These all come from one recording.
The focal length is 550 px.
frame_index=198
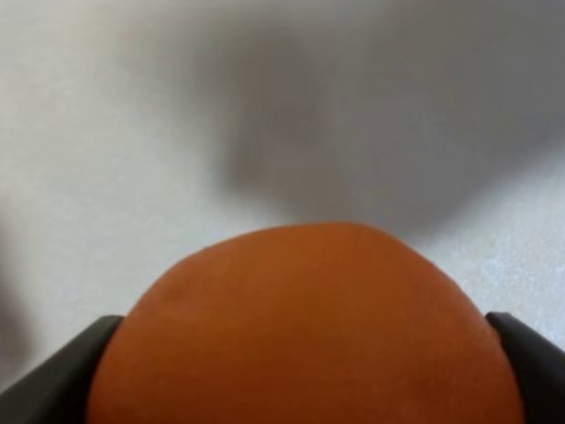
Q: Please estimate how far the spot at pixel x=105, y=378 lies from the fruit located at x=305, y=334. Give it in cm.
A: 3.5 centimetres
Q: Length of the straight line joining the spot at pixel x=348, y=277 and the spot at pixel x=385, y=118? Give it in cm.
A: 8.0 centimetres
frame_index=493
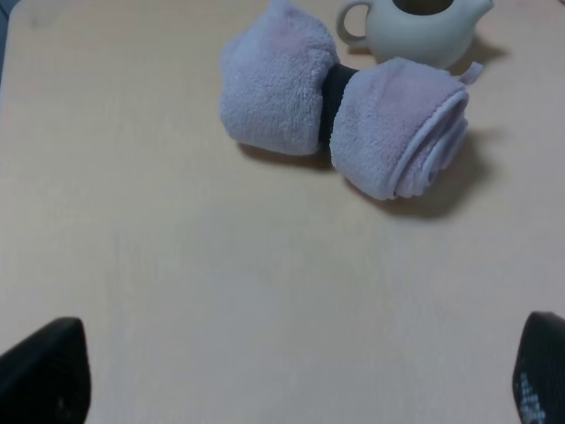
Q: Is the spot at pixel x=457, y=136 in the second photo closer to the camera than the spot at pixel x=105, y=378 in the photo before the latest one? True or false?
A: false
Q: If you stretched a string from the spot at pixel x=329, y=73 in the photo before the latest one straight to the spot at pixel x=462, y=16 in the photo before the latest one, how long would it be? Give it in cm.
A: 3.7 centimetres
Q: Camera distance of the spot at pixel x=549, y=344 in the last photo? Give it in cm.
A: 11.0 centimetres
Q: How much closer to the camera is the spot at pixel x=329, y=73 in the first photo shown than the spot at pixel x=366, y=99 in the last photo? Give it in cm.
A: 22.1 centimetres
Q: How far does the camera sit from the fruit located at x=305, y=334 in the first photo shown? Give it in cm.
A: 8.5 centimetres
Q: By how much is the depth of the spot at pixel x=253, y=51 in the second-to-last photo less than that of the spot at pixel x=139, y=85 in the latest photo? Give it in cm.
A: 35.2 centimetres
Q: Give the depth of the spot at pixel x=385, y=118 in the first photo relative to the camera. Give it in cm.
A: 16.0 centimetres
